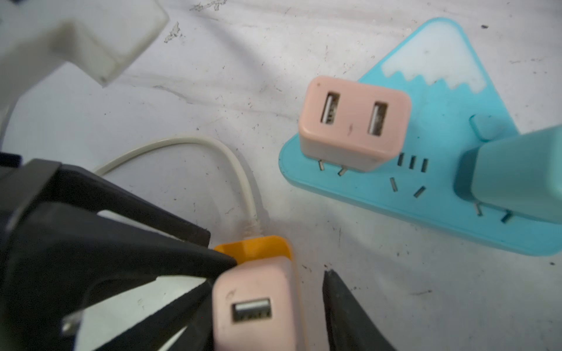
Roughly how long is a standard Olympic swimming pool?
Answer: A standard Olympic swimming pool is 50 metres long.
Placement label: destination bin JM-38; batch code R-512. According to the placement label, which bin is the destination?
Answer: The destination bin is JM-38.
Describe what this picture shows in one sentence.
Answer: Dark gripper fingers are next to a pink block with a slot, near a blue board with a white snow-like top, another pink block and a teal block, on a pale, marked surface.
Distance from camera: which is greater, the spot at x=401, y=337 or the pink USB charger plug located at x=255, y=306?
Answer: spot at x=401, y=337
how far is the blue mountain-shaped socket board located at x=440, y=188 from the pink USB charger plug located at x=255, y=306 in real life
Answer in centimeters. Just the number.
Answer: 11
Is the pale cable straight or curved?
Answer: Curved
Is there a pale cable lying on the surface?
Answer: Yes, a pale cable curves across the surface.
